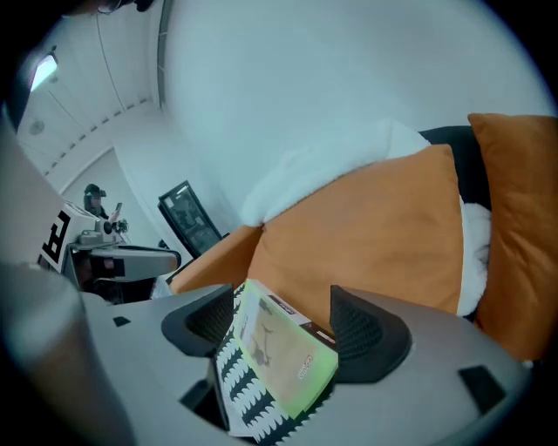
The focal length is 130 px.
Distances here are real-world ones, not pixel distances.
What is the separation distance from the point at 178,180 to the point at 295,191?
81.14 inches

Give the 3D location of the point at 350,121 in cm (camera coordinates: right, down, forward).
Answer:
(19.4, -27.2, 28.0)

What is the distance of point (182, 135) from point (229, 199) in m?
1.202

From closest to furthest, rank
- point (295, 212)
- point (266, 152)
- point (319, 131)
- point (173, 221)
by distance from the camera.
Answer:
point (295, 212), point (319, 131), point (266, 152), point (173, 221)

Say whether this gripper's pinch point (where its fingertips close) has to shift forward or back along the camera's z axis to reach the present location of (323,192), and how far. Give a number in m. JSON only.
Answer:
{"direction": "forward", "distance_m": 0.126}

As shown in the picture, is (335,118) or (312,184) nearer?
(312,184)

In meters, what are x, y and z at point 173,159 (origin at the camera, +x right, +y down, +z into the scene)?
(-1.546, -0.900, 1.502)

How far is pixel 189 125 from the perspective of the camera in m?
1.006

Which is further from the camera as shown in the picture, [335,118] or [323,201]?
[335,118]

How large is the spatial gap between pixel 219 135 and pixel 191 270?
0.872 m

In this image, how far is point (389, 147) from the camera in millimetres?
184

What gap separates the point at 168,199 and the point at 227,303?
5.009 feet

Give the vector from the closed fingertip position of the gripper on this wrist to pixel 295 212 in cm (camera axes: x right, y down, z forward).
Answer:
(4.0, -7.3, 16.8)

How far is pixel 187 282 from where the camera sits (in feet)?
1.229

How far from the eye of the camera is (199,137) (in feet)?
3.287

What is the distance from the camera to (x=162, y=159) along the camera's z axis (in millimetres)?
1430

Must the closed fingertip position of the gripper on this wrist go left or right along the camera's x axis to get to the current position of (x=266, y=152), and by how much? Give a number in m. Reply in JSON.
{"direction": "left", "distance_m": 0.057}

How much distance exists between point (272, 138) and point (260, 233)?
409 millimetres

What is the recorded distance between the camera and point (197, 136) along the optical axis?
1.013 m

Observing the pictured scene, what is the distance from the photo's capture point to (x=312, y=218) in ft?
0.724

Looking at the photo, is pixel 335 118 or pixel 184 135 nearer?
pixel 335 118

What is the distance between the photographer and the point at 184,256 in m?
1.778

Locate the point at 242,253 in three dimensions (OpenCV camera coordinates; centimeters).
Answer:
(-13.4, 11.5, 46.6)

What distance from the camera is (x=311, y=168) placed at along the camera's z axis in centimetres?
27.2

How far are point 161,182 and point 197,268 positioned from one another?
1.918 m

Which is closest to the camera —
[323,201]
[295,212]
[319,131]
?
[323,201]

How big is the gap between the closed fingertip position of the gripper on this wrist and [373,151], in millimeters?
281
